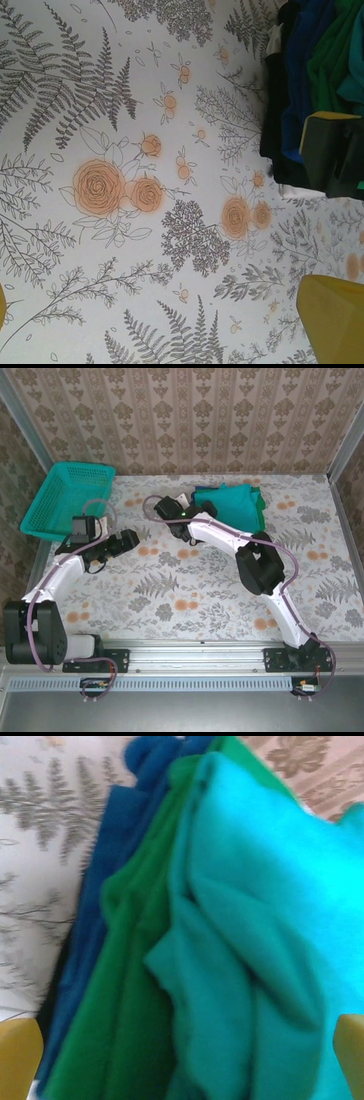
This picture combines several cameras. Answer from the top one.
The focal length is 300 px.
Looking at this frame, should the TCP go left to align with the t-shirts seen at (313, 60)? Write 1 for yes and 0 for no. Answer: 0
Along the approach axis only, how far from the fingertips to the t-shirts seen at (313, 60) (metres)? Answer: 0.235 m
